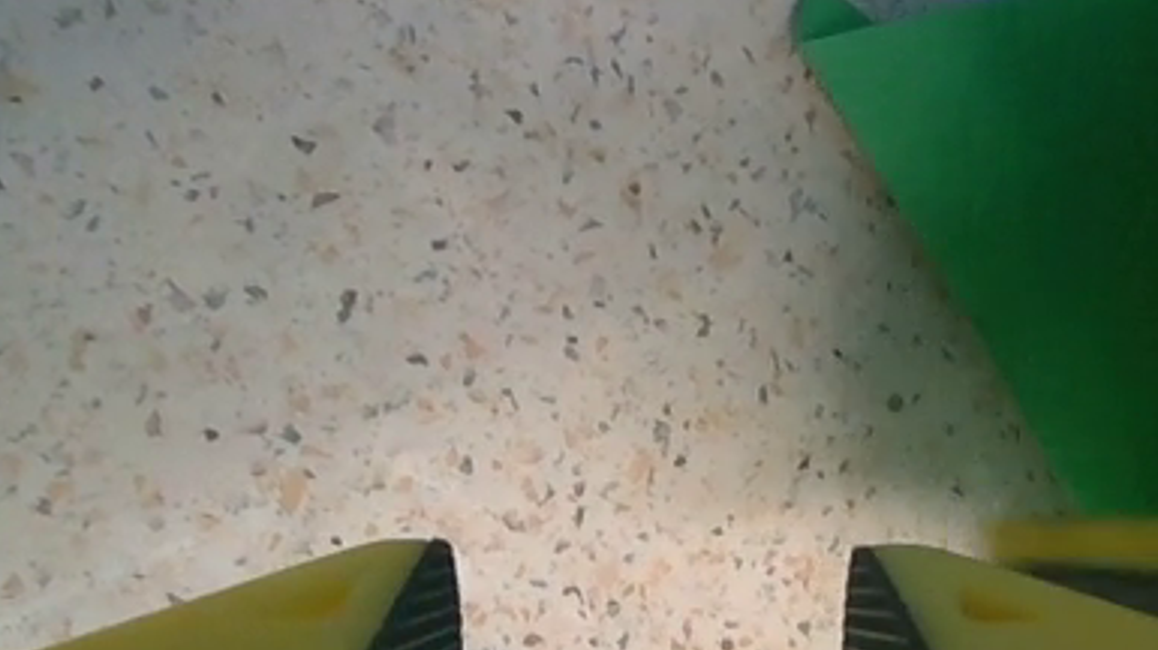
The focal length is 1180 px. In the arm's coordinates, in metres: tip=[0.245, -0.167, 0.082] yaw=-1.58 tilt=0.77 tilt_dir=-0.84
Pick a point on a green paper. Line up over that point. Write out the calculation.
Green paper: at (1045, 127)
Spot straight below the gripper: (327, 440)
Error right in the picture ≈ 0.120 m
Error up in the picture ≈ 0.043 m
Picture right, in the arm's axes = (cos(yaw), sin(yaw)) = (cos(-1.58), sin(-1.58)) = (-0.009, -1.000)
Picture up, in the arm's axes = (-sin(yaw), cos(yaw)) = (1.000, -0.009)
Move = error right · picture right + error up · picture up = 0.120 · (-0.009, -1.000) + 0.043 · (1.000, -0.009) = (0.042, -0.120) m
Goal = tip + move = (0.245, -0.167) + (0.042, -0.120) = (0.287, -0.287) m
Length of the move = √(0.042² + (-0.120)²) = 0.127 m
Lined up to begin with (within 0.02 m)? 0.127 ≥ 0.02, so no
